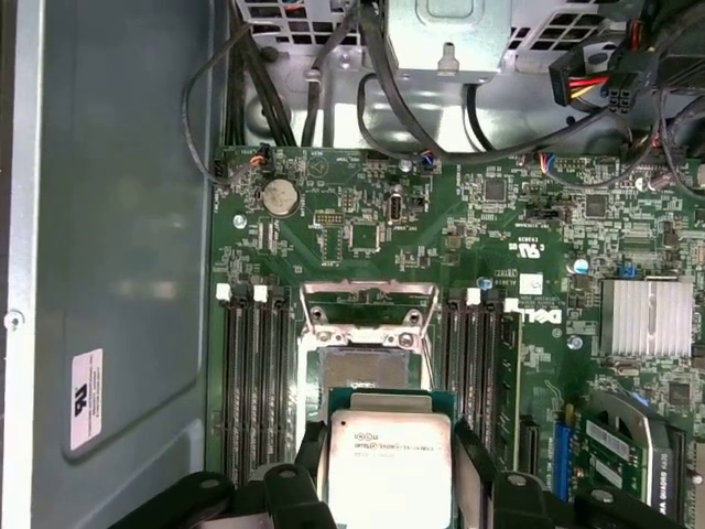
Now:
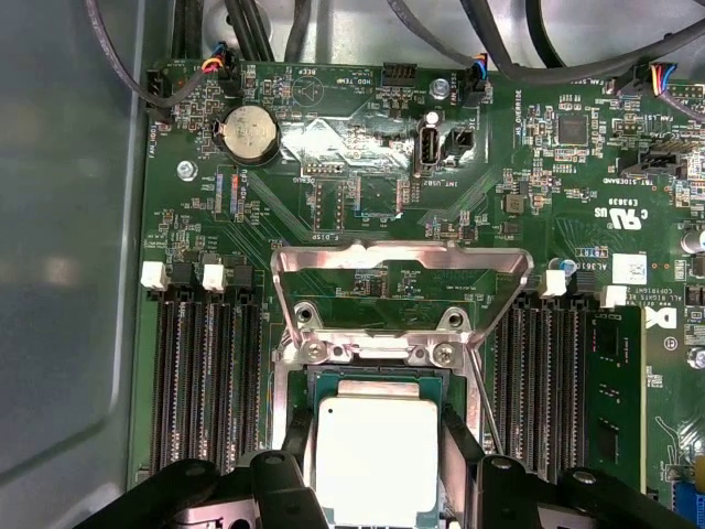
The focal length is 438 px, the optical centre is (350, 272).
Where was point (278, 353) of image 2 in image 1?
[300, 339]
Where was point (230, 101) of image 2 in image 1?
[266, 174]
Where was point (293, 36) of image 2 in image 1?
[307, 123]
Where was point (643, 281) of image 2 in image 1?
[540, 292]
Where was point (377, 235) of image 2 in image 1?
[363, 263]
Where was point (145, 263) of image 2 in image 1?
[218, 285]
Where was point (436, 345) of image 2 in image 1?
[400, 334]
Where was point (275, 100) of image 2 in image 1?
[296, 173]
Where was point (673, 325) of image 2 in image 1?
[559, 321]
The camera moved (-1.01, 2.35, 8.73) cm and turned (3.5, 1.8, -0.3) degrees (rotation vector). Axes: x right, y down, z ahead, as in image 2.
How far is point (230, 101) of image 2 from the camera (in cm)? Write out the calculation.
Same point in image 1: (266, 174)
Lens distortion: small
With the camera's turn undone = (266, 174) rotated by (-3.5, -1.8, 0.3) degrees = (253, 201)
Parallax in y = 201 − 101 = 100 px
Pixels from centre = 201 − 272 = -71 px
Depth = (focal length × move down − pixels from centre × move ahead) ÷ parallax = (438 × 2.35 − (-71) × 8.73) ÷ 100 = (1029.3 − (-619.83)) ÷ 100 = 1649.13 ÷ 100 = 16.5 cm
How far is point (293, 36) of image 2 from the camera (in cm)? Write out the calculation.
Same point in image 1: (307, 123)
Lens distortion: small
With the camera's turn undone = (307, 123) rotated by (-3.5, -1.8, 0.3) degrees = (295, 152)
Parallax in y = 152 − 36 = 116 px
Pixels from centre = 152 − 272 = -120 px
Depth = (focal length × move down − pixels from centre × move ahead) ÷ parallax = (438 × 2.35 − (-120) × 8.73) ÷ 116 = (1029.3 − (-1047.6)) ÷ 116 = 2076.9 ÷ 116 = 17.9 cm
